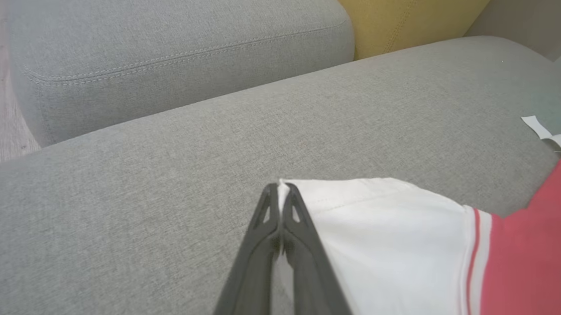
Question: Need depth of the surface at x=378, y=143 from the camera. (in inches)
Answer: It's about 8.8 in away.

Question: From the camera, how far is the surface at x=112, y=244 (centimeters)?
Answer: I'd say 14.5 cm.

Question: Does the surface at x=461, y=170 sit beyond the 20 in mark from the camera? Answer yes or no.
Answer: No

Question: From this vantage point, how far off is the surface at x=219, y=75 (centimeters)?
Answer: That's 36.1 cm.

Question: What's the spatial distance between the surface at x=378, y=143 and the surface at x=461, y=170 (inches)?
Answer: About 3.0 in, straight-line.

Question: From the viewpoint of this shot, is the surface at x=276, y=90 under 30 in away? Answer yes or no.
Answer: Yes

